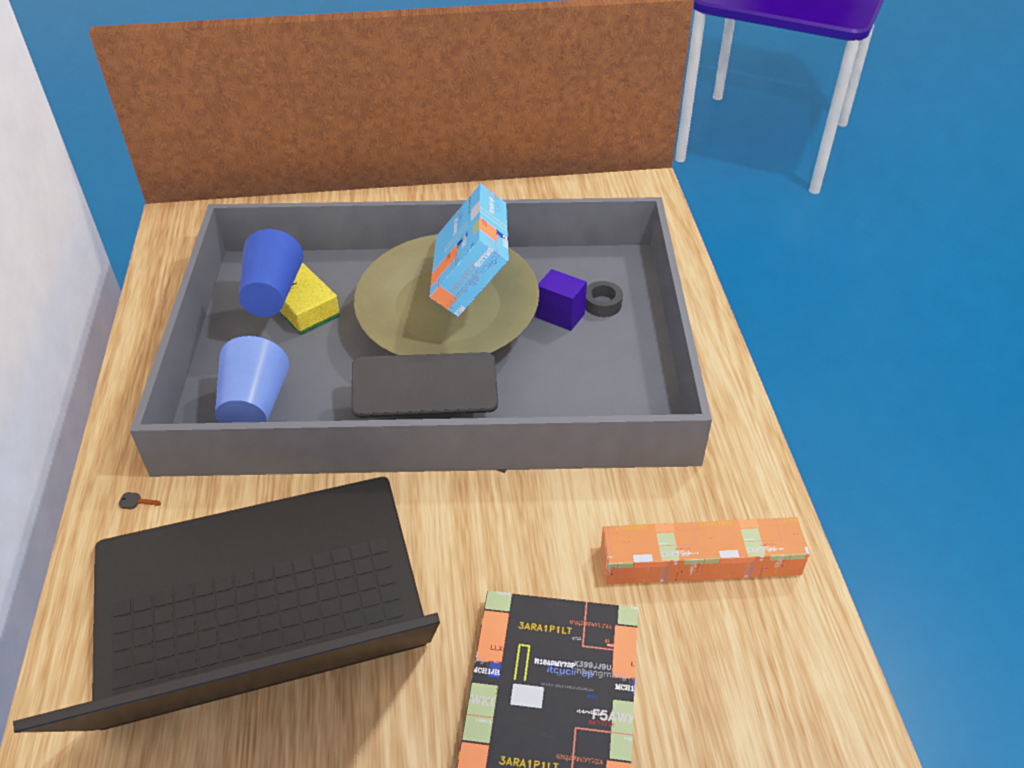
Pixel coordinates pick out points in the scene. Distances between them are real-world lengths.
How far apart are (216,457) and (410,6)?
2792 mm

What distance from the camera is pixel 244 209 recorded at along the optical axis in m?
1.259

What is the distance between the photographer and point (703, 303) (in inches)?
48.51

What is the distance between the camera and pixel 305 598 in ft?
3.000

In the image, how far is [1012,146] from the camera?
2.751 m

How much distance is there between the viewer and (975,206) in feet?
8.354

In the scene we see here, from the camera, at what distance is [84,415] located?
1315mm

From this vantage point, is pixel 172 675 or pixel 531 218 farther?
pixel 531 218

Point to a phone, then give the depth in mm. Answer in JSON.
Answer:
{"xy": [424, 385], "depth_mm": 1060}

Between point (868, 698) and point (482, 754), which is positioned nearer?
point (482, 754)

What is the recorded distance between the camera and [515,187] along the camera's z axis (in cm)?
141.8

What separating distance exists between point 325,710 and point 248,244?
1.880ft

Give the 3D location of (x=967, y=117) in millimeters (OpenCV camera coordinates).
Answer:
(1364, -798, 2865)

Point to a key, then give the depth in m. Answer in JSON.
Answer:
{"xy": [135, 500], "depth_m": 1.010}

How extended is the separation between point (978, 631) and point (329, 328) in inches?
49.00

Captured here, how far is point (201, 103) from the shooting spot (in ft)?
4.369

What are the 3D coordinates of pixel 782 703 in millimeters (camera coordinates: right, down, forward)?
(241, 284, 852)

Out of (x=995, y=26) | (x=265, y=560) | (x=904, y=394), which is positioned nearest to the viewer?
(x=265, y=560)

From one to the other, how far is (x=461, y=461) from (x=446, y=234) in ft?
0.993
